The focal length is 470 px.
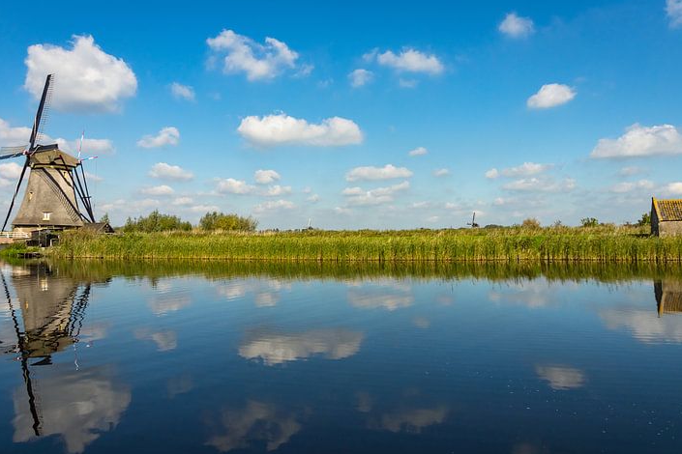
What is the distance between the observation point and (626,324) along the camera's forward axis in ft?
37.9

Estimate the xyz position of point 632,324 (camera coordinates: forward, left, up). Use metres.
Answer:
(11.53, -7.05, -2.37)

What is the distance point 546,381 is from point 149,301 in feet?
42.4

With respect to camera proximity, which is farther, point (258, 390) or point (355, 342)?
point (355, 342)

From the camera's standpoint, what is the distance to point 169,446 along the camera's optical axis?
5.19 metres

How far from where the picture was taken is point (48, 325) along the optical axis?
12081 millimetres

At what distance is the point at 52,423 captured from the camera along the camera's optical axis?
19.3ft

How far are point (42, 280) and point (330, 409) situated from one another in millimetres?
22309

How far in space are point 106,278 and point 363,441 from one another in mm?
22349

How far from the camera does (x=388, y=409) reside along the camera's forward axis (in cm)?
625

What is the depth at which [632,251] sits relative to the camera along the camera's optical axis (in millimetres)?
30968

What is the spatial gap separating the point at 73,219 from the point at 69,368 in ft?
164

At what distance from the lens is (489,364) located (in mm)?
8207

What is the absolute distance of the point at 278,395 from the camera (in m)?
6.73

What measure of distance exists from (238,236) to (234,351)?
34029mm

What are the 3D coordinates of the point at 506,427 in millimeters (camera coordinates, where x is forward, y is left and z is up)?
(5637, -1982, -2411)

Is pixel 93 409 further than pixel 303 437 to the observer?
Yes

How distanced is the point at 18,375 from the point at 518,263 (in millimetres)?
29824

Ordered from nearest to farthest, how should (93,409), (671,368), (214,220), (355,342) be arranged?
(93,409), (671,368), (355,342), (214,220)

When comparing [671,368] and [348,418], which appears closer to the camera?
[348,418]

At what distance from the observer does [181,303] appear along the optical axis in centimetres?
1542

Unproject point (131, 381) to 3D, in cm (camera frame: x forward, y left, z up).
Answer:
(752, 341, -251)

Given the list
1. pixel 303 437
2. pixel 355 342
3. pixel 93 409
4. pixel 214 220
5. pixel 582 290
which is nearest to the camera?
pixel 303 437
